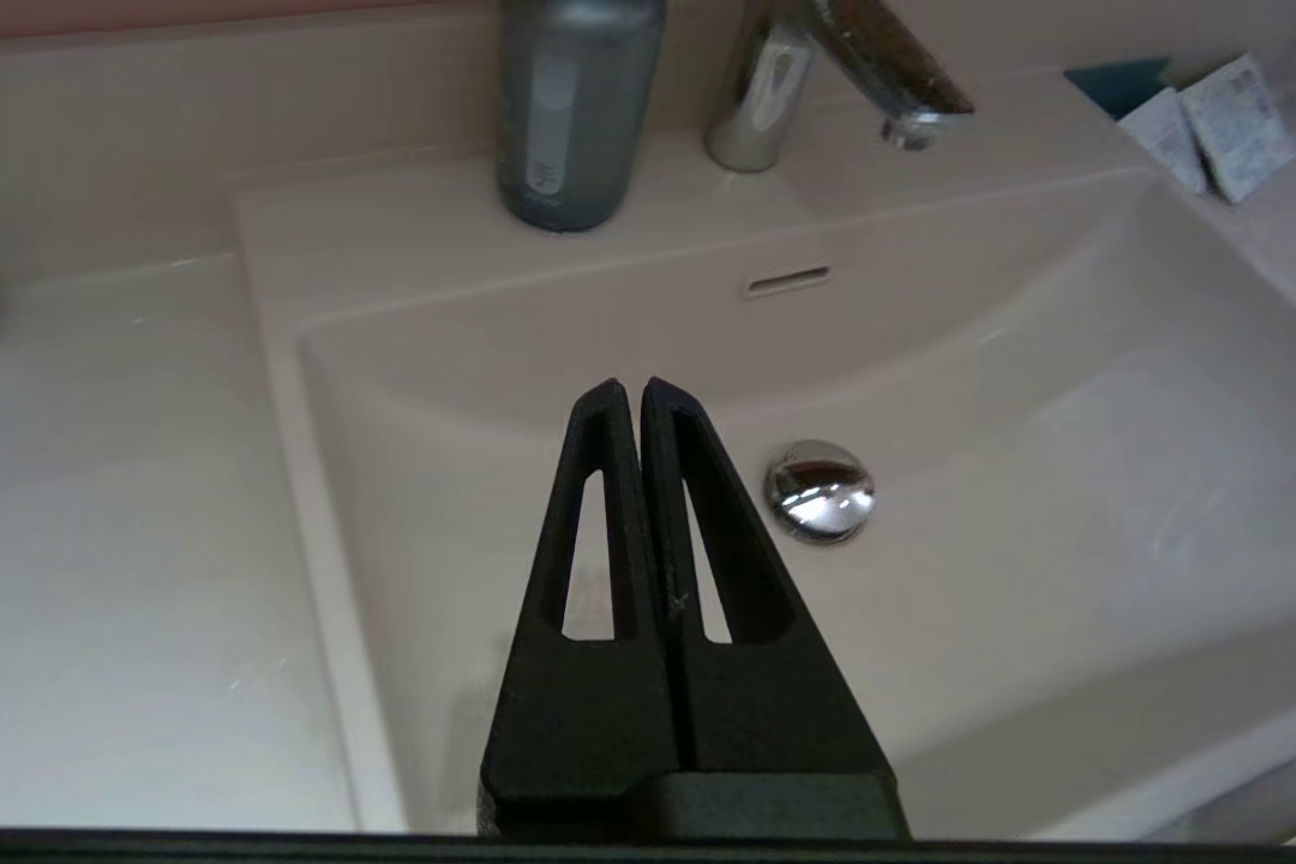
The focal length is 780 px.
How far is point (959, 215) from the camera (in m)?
0.484
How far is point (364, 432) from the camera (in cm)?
41.9
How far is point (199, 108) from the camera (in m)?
0.396
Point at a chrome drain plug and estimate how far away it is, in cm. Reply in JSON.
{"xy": [819, 489], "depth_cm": 48.1}
